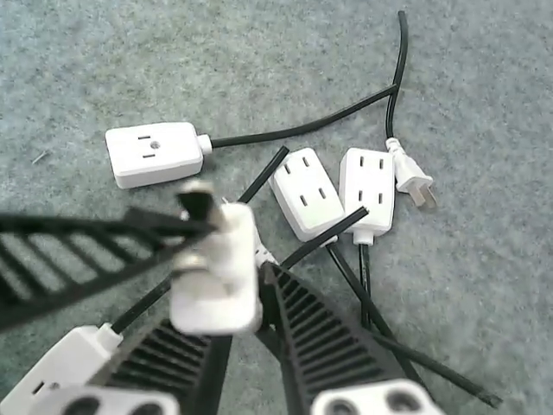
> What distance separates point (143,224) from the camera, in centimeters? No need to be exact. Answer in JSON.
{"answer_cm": 7}
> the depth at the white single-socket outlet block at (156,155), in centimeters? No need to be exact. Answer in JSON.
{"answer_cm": 22}
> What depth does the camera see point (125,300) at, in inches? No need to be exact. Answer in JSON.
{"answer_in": 8}
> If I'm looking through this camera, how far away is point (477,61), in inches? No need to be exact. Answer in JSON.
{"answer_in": 12}
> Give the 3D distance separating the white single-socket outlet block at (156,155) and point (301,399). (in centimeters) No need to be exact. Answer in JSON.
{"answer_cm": 17}
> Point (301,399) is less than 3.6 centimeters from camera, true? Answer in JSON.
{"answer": false}
